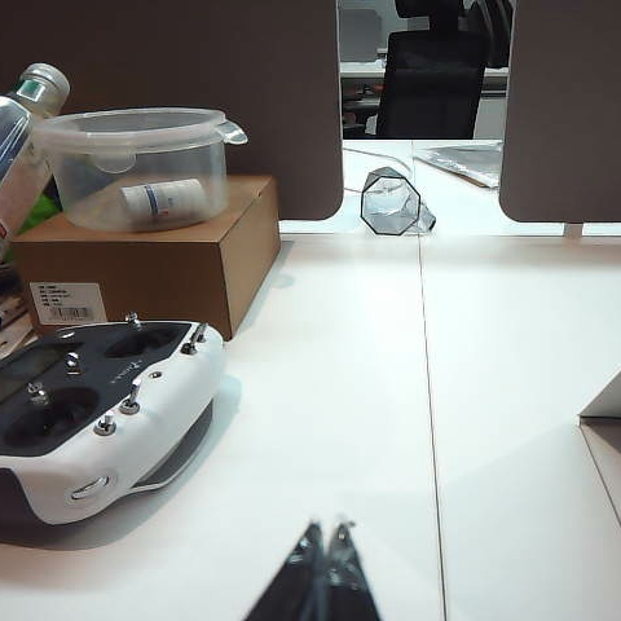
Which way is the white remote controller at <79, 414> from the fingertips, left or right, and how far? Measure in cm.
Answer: Looks like 16.0 centimeters left.
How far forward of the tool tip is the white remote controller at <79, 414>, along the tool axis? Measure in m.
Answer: 0.189 meters ahead.
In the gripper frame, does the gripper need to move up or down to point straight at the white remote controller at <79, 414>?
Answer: The gripper should go down.
